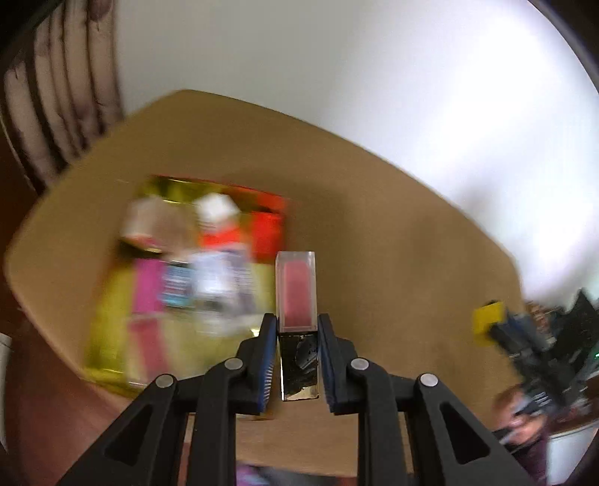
1. Distance from camera to the spot at (349, 86): does it exceed 23 in?
No.
2. How far back from the lens is the spot at (365, 98)? Tell me briefly.
It's about 15.4 in away.
3. Give a pixel on the lip gloss tube, and its distance along the optical axis in inches.
(296, 295), 4.4 in
